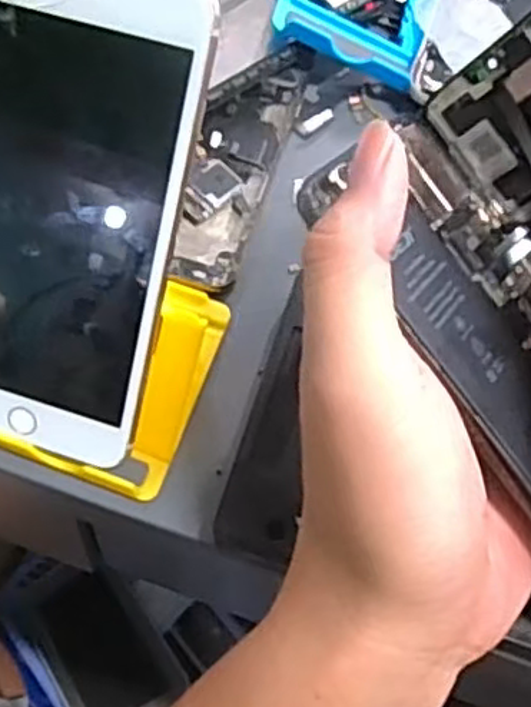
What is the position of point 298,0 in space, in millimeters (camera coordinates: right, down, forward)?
(13, -151, 358)

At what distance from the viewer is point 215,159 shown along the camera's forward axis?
1.131 ft

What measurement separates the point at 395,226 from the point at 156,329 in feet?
0.28

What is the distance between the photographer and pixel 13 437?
28.0 cm

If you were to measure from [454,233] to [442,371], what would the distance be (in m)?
0.05

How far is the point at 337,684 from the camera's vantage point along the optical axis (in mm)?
216

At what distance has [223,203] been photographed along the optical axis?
33.8 centimetres

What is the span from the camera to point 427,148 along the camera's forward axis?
0.900 feet

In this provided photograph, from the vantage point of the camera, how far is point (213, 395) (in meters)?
0.30

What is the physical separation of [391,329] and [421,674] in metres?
0.09

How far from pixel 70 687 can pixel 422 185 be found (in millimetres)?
577

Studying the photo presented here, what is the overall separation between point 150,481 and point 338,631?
9.4 centimetres

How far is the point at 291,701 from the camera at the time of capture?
22.1cm

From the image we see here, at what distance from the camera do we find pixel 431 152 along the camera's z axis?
275 mm

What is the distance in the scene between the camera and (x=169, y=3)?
218 millimetres

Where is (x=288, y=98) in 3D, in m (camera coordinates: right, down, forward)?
(0.009, -0.112, 0.369)

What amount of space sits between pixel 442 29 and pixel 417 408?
234mm

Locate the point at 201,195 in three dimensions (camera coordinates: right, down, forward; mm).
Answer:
(-26, -64, 336)
